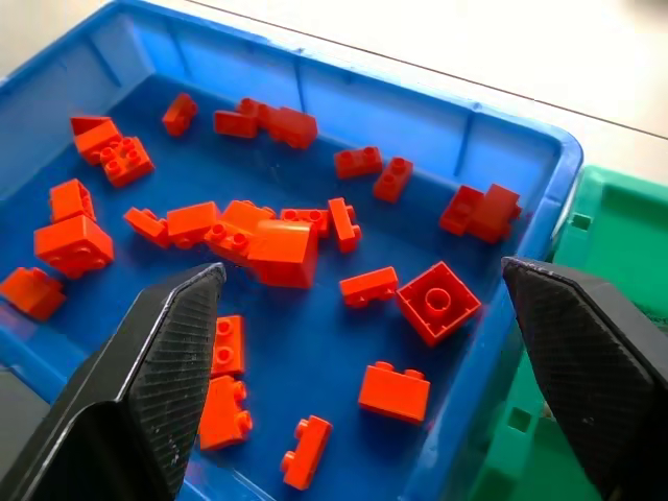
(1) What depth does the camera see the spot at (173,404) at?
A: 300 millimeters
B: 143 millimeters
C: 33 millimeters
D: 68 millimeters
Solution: D
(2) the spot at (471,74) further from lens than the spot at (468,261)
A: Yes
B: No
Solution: A
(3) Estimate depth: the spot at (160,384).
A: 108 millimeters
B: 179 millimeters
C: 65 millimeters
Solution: C
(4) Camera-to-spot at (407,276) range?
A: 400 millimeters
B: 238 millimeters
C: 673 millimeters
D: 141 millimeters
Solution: B
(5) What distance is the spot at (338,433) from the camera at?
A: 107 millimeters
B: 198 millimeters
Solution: B
